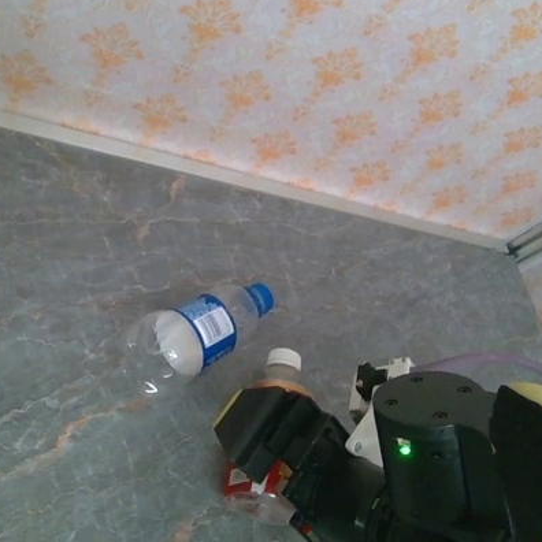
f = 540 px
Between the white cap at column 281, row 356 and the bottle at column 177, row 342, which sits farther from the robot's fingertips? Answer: the white cap
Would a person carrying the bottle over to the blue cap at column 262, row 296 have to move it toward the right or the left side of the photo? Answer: right
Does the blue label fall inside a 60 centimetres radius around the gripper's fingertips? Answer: yes
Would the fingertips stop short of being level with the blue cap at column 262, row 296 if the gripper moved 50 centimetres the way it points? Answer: no
